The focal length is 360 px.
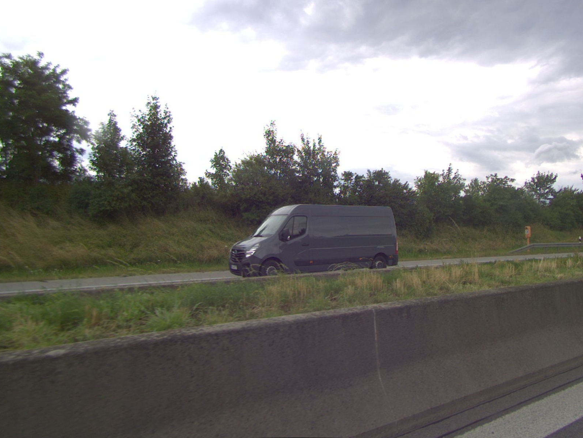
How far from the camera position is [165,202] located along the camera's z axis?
22.2 metres

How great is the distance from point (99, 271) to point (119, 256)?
11.6ft

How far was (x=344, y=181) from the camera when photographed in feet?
92.5

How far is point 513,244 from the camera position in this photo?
32.0 m

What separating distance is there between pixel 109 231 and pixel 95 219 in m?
1.65

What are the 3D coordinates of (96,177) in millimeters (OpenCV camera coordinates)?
(-11114, -2231, 20748)

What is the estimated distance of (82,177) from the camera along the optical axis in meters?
23.5

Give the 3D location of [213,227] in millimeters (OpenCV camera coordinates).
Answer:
(-4545, 501, 21183)

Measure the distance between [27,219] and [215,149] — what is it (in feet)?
36.6

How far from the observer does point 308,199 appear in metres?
25.1

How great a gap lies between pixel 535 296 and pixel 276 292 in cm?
295

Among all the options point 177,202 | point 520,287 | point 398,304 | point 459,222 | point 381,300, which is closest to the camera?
point 398,304

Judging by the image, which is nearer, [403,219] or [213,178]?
[403,219]

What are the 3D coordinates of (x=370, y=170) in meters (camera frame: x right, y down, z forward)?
(6.81, -4.00, 30.90)

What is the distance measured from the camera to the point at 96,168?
20673 millimetres

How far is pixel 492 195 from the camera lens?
3754cm

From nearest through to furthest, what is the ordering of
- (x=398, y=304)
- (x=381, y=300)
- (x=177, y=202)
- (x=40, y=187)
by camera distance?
(x=398, y=304) → (x=381, y=300) → (x=40, y=187) → (x=177, y=202)

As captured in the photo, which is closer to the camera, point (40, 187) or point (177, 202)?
point (40, 187)

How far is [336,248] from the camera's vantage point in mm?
11939

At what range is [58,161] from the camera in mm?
22731

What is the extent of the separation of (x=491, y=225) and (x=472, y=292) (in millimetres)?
36579

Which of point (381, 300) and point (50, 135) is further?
point (50, 135)

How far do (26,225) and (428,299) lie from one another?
64.0 feet
